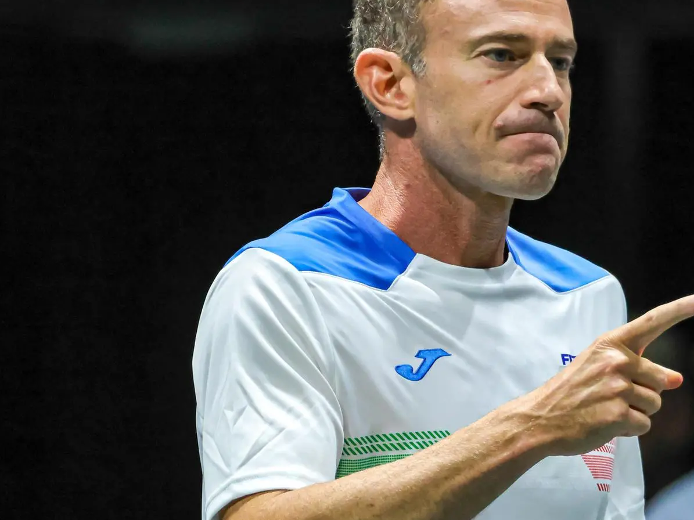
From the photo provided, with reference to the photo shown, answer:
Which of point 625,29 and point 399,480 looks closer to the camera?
point 399,480

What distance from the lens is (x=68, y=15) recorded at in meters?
9.63

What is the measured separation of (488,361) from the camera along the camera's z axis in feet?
16.7

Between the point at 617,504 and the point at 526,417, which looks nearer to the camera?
the point at 526,417

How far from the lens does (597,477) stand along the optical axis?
5.25m

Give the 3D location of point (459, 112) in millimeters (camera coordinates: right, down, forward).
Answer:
(164, -215, 5073)

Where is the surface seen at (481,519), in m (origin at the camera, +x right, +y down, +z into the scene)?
(0.19, 0.37, 4.94)

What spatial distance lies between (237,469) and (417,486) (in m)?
0.31

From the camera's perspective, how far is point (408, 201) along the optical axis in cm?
525

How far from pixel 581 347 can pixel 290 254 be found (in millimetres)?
703

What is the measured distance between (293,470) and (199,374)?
1.71 ft

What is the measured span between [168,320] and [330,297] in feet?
16.4

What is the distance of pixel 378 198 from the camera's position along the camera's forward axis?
17.5 feet

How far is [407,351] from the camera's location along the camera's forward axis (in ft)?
16.2

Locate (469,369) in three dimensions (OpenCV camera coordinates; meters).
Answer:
(0.18, 0.16, 5.04)

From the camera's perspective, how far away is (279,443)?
4.54 meters

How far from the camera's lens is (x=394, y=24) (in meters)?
5.28

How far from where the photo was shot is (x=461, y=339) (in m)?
5.07

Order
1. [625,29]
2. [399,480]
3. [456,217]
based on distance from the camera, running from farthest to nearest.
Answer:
[625,29] > [456,217] > [399,480]

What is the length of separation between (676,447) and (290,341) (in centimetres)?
590

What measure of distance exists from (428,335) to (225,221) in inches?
192

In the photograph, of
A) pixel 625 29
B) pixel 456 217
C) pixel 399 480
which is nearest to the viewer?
pixel 399 480
